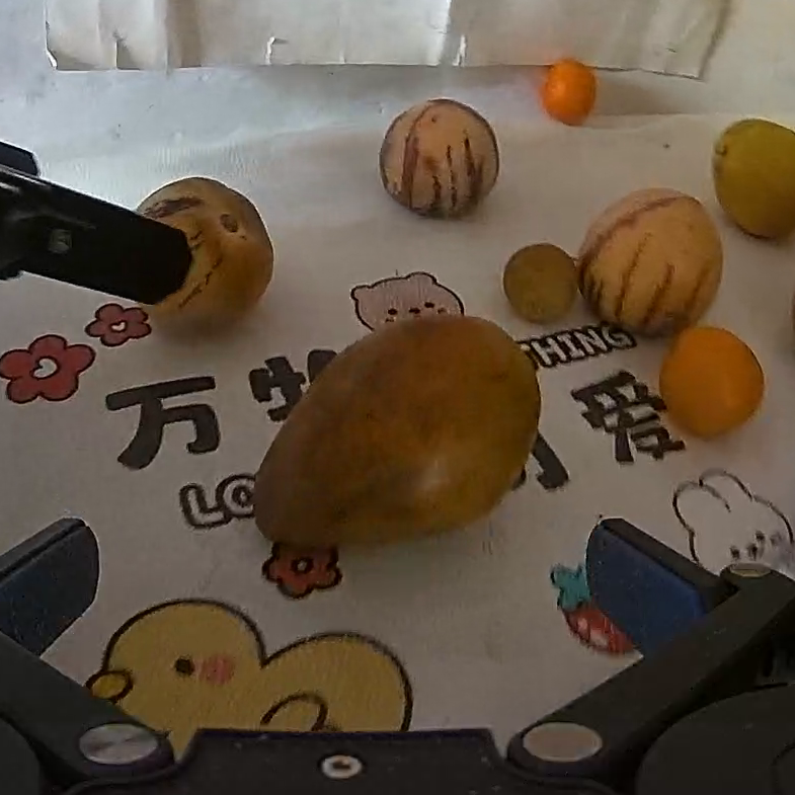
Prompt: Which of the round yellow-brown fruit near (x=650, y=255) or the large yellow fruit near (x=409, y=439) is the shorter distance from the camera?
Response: the large yellow fruit

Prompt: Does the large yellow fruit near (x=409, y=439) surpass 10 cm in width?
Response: no

